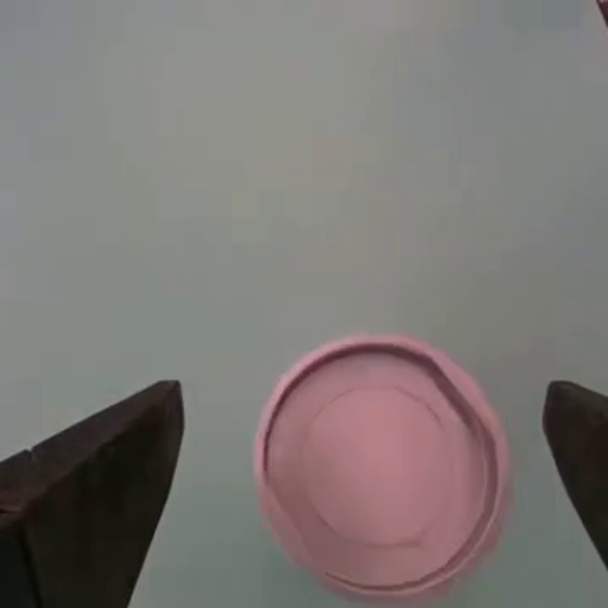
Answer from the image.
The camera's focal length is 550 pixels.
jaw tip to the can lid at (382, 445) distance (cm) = 3.0
